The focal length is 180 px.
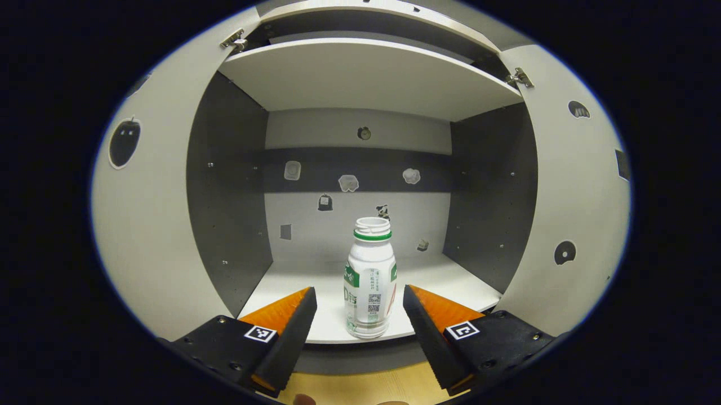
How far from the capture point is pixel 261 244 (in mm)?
359

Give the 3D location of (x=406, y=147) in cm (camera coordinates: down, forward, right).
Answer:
(-16.6, 42.4, 12.1)

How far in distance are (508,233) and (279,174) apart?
51.6 cm

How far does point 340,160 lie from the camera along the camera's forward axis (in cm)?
40.7

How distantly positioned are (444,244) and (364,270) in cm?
42.6

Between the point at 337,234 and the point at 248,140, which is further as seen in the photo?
the point at 337,234

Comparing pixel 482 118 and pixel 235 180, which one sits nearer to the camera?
pixel 235 180

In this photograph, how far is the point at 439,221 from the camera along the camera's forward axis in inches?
18.94

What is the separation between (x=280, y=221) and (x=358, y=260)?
1.005 feet

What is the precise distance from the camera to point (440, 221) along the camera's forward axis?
482 mm

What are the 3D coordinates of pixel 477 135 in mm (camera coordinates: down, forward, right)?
(-188, 334, 285)

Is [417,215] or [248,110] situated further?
[417,215]

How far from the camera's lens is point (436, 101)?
309mm

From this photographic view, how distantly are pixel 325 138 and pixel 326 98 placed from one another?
0.360ft

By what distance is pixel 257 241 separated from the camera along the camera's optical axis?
0.340 metres

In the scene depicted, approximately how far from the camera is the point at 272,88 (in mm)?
247

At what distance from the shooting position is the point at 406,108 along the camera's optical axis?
376 mm

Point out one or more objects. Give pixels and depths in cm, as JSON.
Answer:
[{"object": "bottle", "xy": [369, 278], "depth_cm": 16.8}]
